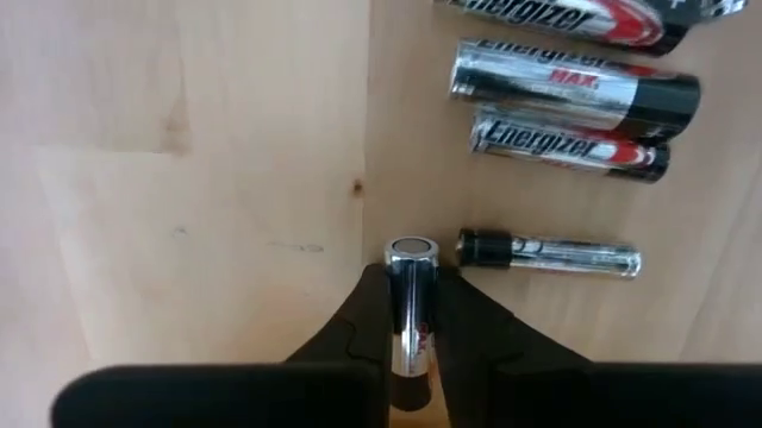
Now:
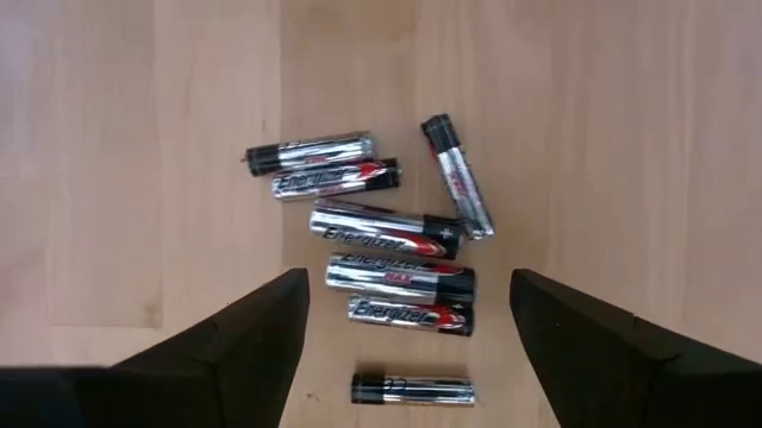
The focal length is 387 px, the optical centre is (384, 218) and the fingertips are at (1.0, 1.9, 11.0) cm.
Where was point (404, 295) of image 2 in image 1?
[572, 110]
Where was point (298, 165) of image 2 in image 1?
out of view
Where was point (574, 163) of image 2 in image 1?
out of view
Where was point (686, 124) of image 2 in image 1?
out of view
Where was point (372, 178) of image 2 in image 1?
out of view
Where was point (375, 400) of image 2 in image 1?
[498, 261]
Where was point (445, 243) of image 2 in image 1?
[670, 16]
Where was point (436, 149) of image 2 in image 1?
out of view
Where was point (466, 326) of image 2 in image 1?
[654, 166]
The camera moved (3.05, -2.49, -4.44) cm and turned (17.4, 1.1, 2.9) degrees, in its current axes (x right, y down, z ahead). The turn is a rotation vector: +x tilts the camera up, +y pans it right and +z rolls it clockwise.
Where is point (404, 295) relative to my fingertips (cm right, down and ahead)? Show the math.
In image 1: (572, 110)
Lens distortion: small
Corrected for the turn = (572, 110) rotated by (-17.4, -1.1, -2.9) degrees = (553, 222)
Parallax in x = 553 - 404 = 149 px
Pixels from centre = 553 - 384 = 169 px
Depth = (focal length × move right - pixels from centre × move ahead) / parallax = (387 × 3.05 - 169 × (-4.44)) / 149 = (1180.35 - (-750.36)) / 149 = 1930.71 / 149 = 13.0 cm
Right of the camera = (x - centre x) × depth / focal length = (404 - 384) × 13.0 / 387 = 0.7 cm
Down from the camera = (y - centre y) × depth / focal length = (295 - 218) × 13.0 / 387 = 2.6 cm
From the fingertips = (right, down, depth) - fingertips = (0.7, 2.6, 13.0) - (1.0, 1.9, 11.0) = (-0.3, 0.7, 2.0) cm
Between the fingers? no
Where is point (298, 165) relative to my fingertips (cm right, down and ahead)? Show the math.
In image 1: out of view, so can't triangulate
Estimated depth ≈ 13.0 cm
Right of the camera = (x - centre x) × depth / focal length = (298 - 384) × 13.0 / 387 = -2.9 cm
Down from the camera = (y - centre y) × depth / focal length = (165 - 218) × 13.0 / 387 = -1.8 cm
From the fingertips = (right, down, depth) - fingertips = (-2.9, -1.8, 13.0) - (1.0, 1.9, 11.0) = (-3.9, -3.7, 2.0) cm
Between the fingers? no
